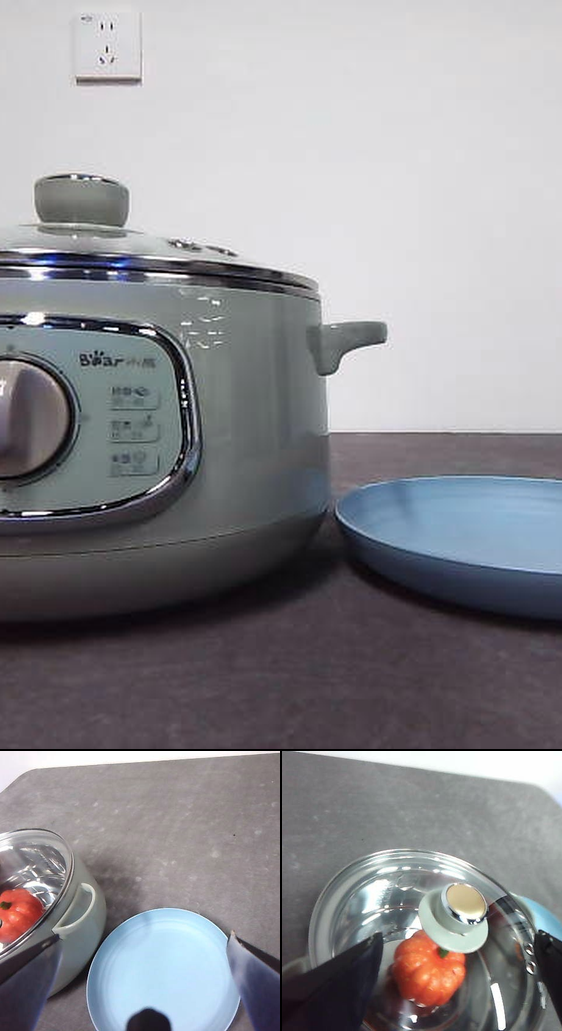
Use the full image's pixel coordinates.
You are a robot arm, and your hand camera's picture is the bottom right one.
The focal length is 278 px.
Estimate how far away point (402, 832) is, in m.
0.58
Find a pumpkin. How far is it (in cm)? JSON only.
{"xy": [427, 973], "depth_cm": 28.5}
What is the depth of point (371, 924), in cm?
31.4
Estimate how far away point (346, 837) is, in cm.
50.6
